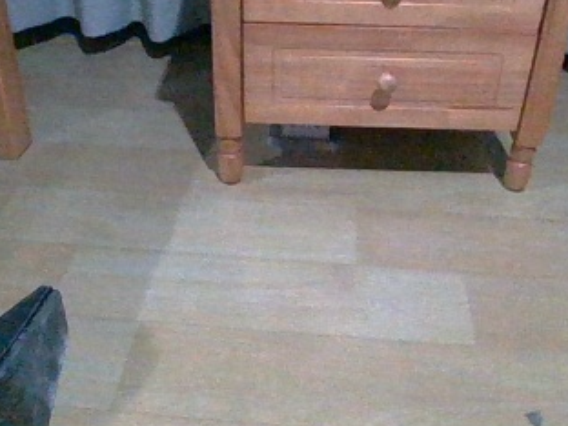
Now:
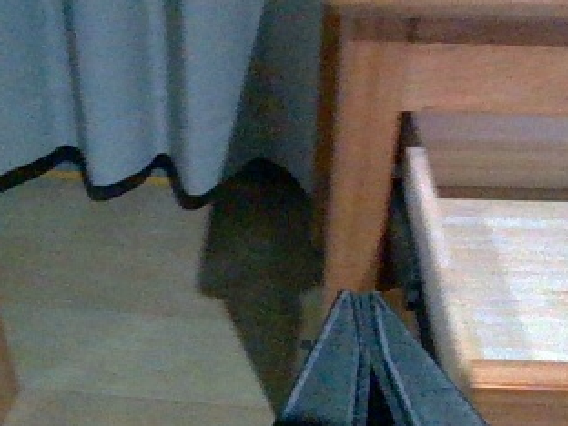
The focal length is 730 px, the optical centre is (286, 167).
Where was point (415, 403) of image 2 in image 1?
on the gripper
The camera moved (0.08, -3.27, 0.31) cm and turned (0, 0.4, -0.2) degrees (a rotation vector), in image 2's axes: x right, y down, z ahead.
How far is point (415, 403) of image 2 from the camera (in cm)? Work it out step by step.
In image 1: it moves with the camera, so can't triangulate
Depth by eye ≈ 7.7 cm
